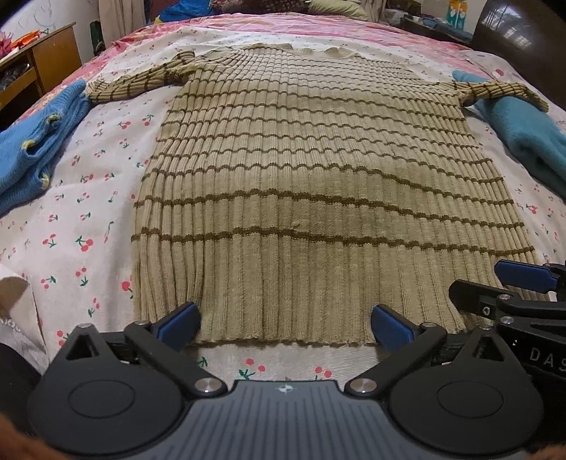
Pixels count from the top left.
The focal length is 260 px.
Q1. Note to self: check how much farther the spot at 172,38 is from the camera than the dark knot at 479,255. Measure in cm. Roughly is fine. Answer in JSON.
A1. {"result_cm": null}

